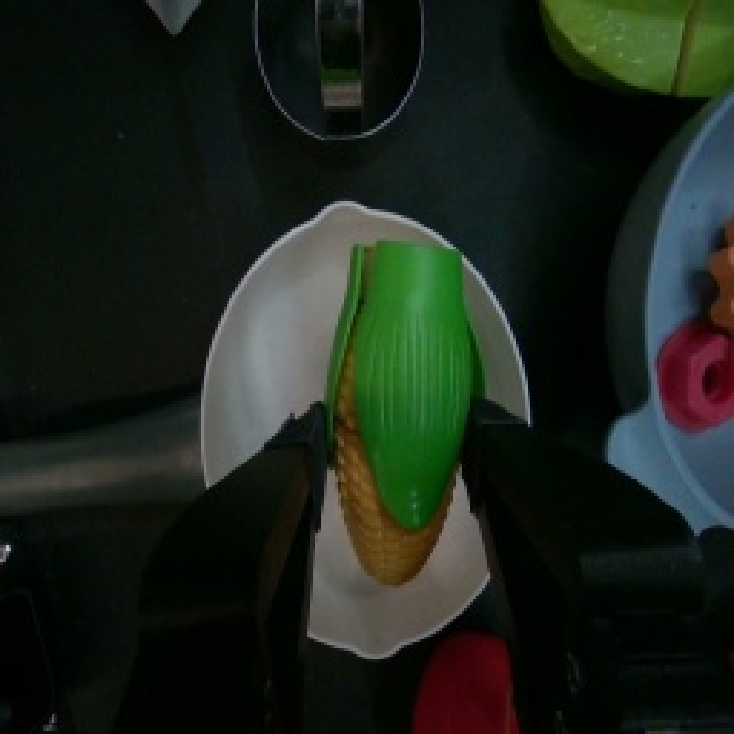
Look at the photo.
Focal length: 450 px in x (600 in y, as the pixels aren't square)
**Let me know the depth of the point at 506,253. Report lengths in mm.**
206 millimetres

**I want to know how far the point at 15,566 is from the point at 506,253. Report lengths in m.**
0.247 metres

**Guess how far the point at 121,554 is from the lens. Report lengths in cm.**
20.5 centimetres

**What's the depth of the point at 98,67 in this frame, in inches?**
7.8 inches

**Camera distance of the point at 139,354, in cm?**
20.2 centimetres

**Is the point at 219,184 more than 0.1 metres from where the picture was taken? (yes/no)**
Yes

